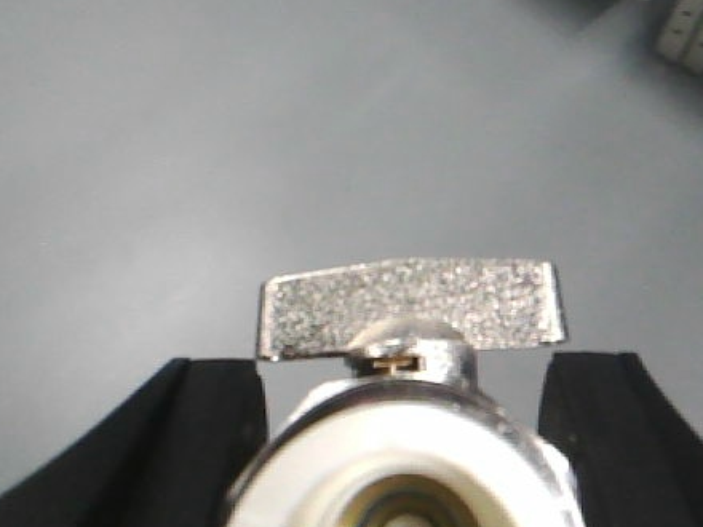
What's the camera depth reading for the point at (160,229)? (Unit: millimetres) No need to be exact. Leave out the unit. 1341
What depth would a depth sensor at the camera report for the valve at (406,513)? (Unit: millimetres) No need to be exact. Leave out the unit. 101
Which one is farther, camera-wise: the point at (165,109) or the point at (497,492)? point at (165,109)
